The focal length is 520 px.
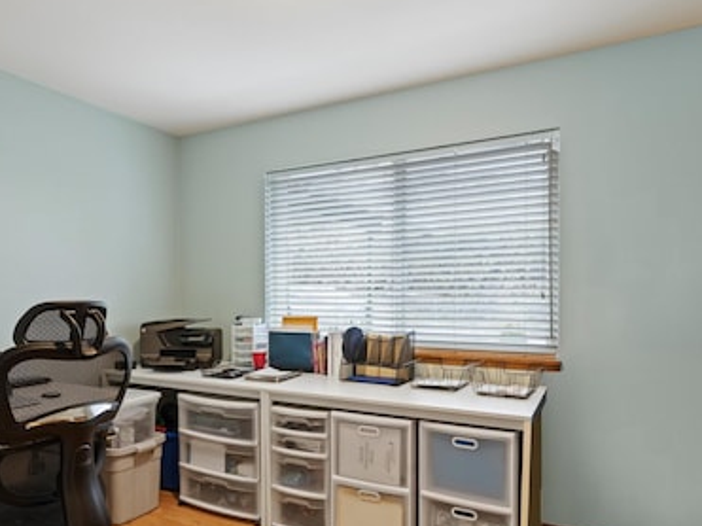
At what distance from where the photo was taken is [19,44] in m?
2.43

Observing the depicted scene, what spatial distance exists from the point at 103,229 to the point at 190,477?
1661 millimetres

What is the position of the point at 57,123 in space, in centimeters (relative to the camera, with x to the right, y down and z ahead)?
(-175, -82, 298)

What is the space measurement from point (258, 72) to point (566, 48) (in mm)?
1542

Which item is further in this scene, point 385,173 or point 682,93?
point 385,173

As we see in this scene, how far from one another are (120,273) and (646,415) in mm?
3095

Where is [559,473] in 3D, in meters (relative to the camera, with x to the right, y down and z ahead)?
(1.03, 1.08, 2.71)

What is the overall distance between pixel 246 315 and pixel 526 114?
2.10 meters

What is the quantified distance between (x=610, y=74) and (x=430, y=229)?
1.11m

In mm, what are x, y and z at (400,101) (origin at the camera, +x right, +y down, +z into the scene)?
(263, -932, 3190)

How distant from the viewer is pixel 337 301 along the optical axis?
336 cm

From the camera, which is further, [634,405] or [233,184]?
[233,184]

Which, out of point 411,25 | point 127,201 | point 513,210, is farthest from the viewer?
point 127,201

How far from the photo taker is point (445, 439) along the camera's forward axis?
229 centimetres

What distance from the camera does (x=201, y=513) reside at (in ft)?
9.11

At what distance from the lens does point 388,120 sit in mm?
3215

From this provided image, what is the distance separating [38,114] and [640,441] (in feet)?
11.8

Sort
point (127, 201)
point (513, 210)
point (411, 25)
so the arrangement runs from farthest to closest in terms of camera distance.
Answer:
point (127, 201)
point (513, 210)
point (411, 25)

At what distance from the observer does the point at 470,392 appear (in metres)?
2.59

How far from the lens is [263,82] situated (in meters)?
3.01

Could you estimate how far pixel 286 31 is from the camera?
8.06 feet

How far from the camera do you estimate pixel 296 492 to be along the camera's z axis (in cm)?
255
